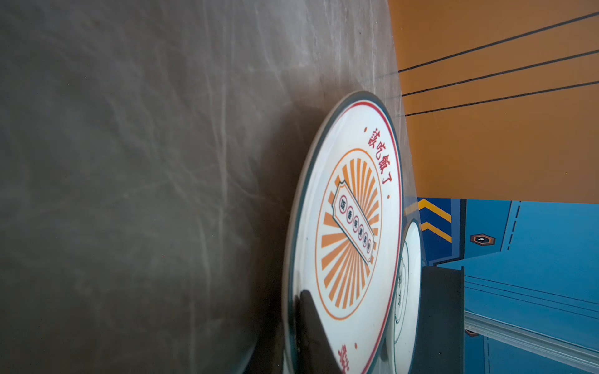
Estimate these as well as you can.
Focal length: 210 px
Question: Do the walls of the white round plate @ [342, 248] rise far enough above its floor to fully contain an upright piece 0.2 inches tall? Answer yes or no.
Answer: Yes

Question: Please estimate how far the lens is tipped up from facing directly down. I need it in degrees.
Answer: 53

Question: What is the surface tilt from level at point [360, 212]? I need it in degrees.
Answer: 3

